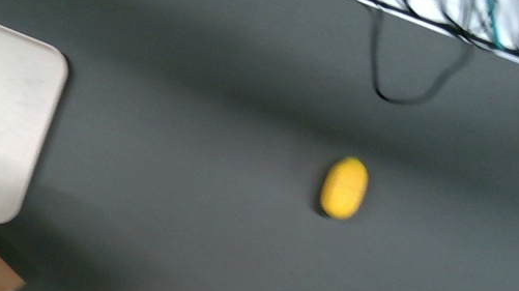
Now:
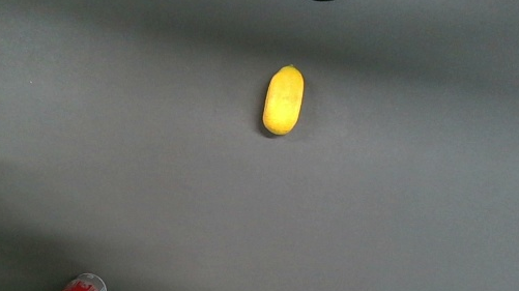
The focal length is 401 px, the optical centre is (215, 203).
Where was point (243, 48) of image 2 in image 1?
[314, 131]
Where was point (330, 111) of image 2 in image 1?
[383, 201]
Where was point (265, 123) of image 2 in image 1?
[323, 205]
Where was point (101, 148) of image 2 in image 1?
[166, 200]
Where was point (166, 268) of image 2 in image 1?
out of view
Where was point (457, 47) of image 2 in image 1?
[506, 163]
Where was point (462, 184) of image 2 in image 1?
[490, 287]
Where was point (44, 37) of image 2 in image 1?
[133, 90]
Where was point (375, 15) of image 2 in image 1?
[437, 122]
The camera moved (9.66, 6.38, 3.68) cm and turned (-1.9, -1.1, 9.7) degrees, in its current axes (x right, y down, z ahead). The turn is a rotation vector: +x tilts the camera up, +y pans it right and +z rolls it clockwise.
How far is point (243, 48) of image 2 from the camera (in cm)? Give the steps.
Match in image 1: (314, 131)
Lens distortion: small
Corrected for the turn = (314, 131) rotated by (1.9, 1.1, -9.7) degrees = (308, 100)
Shift in x = 308 - 243 = 65 px
Pixels from centre = 308 - 215 = 93 px
Depth = (focal length · move right - pixels from centre · move ahead) / shift = (401 · 9.66 - 93 · 3.68) / 65 = (3873.66 - 342.24) / 65 = 3531.42 / 65 = 54.3 cm
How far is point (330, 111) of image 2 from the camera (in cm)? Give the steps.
Match in image 1: (383, 201)
Lens distortion: small
Corrected for the turn = (383, 201) rotated by (1.9, 1.1, -9.7) degrees = (389, 158)
Shift in x = 389 - 330 = 59 px
Pixels from centre = 389 - 215 = 174 px
Depth = (focal length · move right - pixels from centre · move ahead) / shift = (401 · 9.66 - 174 · 3.68) / 59 = (3873.66 - 640.32) / 59 = 3233.34 / 59 = 54.8 cm
